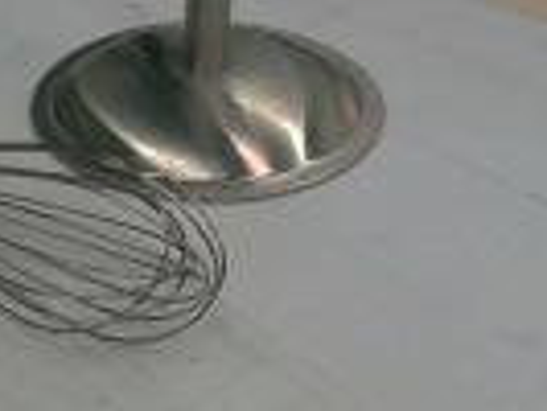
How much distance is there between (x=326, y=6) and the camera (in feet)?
1.581

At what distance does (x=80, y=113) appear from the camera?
1.219 ft

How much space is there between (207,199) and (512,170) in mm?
114

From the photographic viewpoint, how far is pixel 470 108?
0.404m

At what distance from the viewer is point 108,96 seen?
1.247ft

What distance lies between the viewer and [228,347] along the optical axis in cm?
27.6

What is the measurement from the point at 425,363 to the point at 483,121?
14.6cm

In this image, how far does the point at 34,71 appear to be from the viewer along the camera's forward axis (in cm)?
40.9

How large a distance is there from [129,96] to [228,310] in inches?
5.04

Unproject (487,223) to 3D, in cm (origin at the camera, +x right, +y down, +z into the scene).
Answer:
(7.1, 0.8, 33.9)

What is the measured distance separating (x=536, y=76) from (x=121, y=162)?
0.189m

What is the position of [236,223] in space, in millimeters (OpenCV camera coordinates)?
(-14, 7, 327)

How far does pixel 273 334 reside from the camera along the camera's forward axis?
0.282 metres

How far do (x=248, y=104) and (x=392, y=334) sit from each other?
0.129 m

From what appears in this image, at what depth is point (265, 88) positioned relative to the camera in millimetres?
388

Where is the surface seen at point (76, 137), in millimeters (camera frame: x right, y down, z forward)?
(-79, -28, 358)

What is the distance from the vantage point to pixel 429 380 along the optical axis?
274 millimetres
